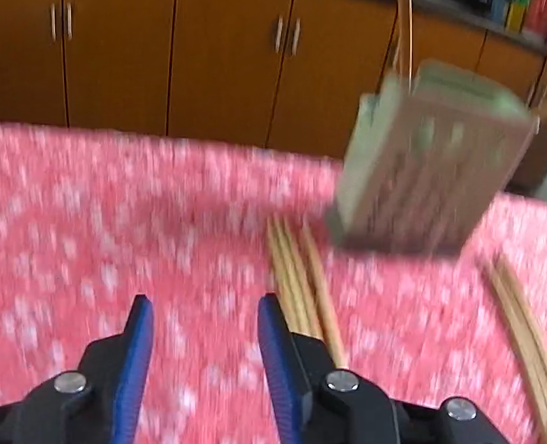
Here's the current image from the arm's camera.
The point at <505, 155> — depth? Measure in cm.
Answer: 26.3 cm.
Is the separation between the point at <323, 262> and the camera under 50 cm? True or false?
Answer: True.
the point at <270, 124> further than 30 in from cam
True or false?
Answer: True.
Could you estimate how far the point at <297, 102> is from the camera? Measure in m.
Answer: 1.400 m.
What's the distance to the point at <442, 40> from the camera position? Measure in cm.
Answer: 129.1 cm.
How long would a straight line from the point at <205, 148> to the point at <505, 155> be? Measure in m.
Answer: 0.272 m.
